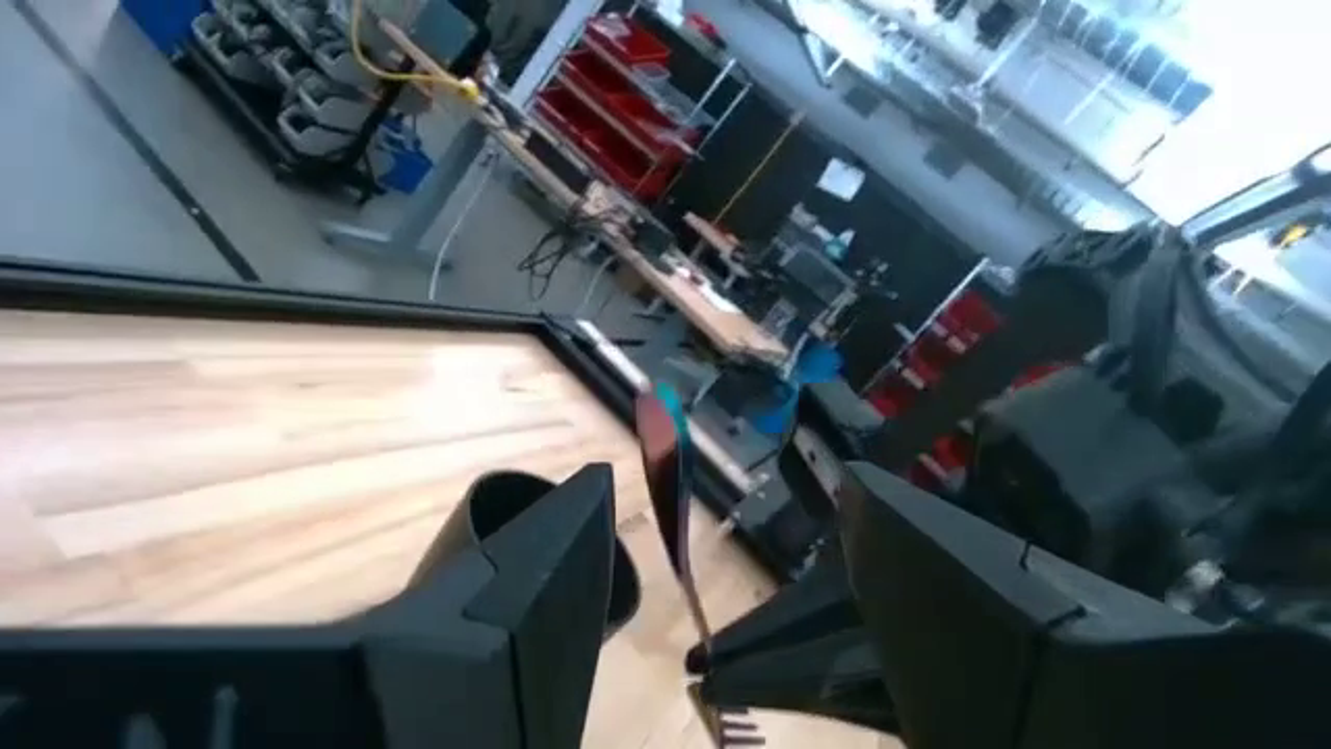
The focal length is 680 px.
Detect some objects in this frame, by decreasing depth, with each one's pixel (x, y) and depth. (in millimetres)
- red storage bin: [560, 109]; 5097 mm
- red storage bin: [624, 165]; 5005 mm
- red storage bin: [624, 38]; 4962 mm
- metal shelving rack: [691, 130]; 4833 mm
- wooden workbench: [731, 331]; 2140 mm
- wooden workbench: [154, 471]; 317 mm

